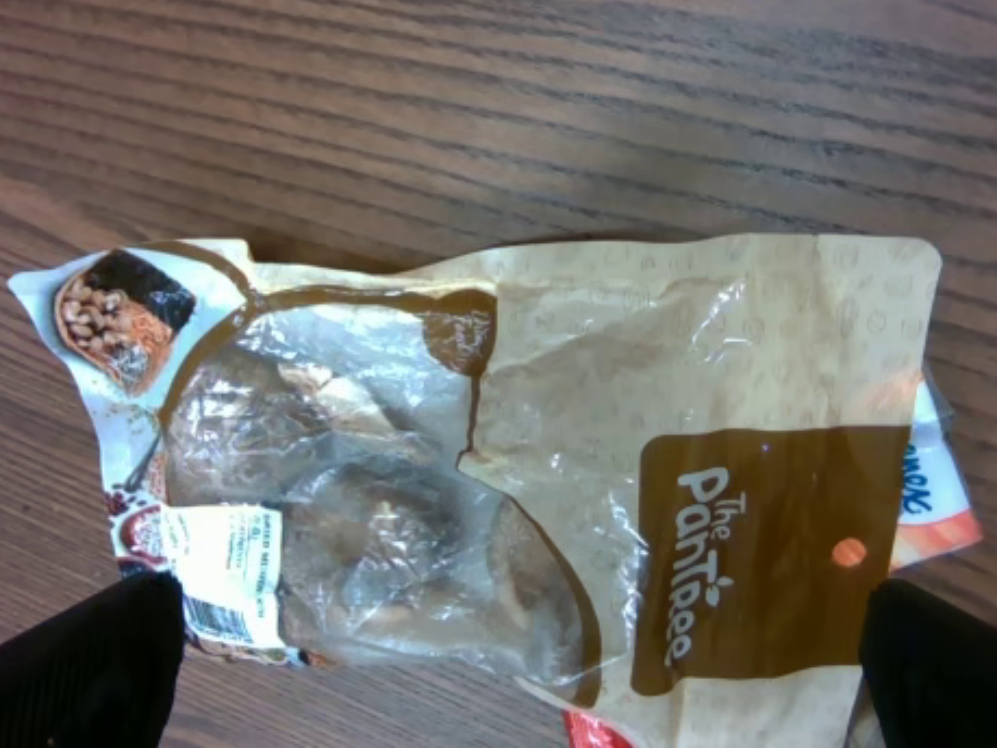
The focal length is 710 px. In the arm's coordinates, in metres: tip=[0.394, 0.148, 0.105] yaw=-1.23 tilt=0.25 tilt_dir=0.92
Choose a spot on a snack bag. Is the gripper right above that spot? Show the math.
Snack bag: pixel (522, 462)
Where the gripper would land: (572, 438)
Offset right in the picture ~ -0.014 m
Offset up in the picture ~ -0.009 m
Picture right, in the arm's axes = (cos(yaw), sin(yaw)) = (cos(-1.23), sin(-1.23)) = (0.334, -0.942)
Picture up, in the arm's axes = (-sin(yaw), cos(yaw)) = (0.942, 0.334)
Move = offset right * picture right + offset up * picture up = -0.014 * (0.334, -0.942) + (-0.009) * (0.942, 0.334) = (-0.013, 0.010) m
Target = tip + move = (0.394, 0.148) + (-0.013, 0.010) = (0.381, 0.158) m
Distance to move = sqrt((-0.013)**2 + 0.010**2) = 0.016 m
Lined up (within 0.02 m)? 0.016 < 0.02, so yes
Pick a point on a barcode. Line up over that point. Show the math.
Barcode: pixel (213, 620)
Where the gripper would land: (572, 438)
Offset right in the picture ~ -0.107 m
Offset up in the picture ~ -0.068 m
Picture right, in the arm's axes = (cos(yaw), sin(yaw)) = (cos(-1.23), sin(-1.23)) = (0.334, -0.942)
Picture up, in the arm's axes = (-sin(yaw), cos(yaw)) = (0.942, 0.334)
Move = offset right * picture right + offset up * picture up = -0.107 * (0.334, -0.942) + (-0.068) * (0.942, 0.334) = (-0.100, 0.078) m
Target = tip + move = (0.394, 0.148) + (-0.100, 0.078) = (0.294, 0.226) m
Distance to move = sqrt((-0.100)**2 + 0.078**2) = 0.127 m
Lined up to begin with (within 0.02 m)? 0.127 >= 0.02, so no
